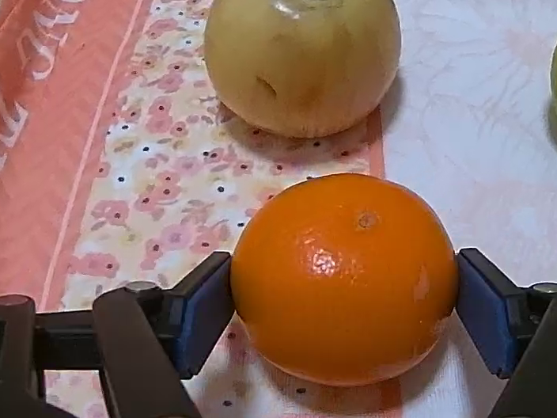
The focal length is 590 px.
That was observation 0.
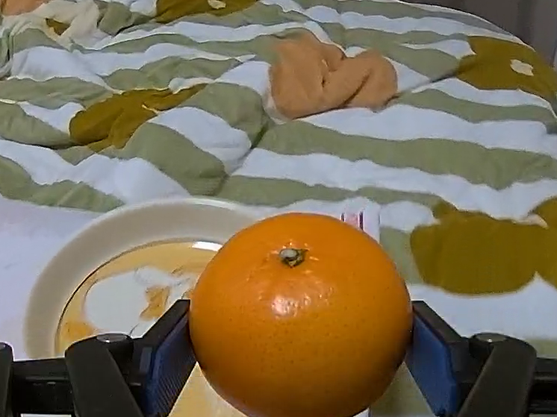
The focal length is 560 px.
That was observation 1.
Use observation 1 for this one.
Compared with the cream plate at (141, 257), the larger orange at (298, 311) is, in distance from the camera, closer.
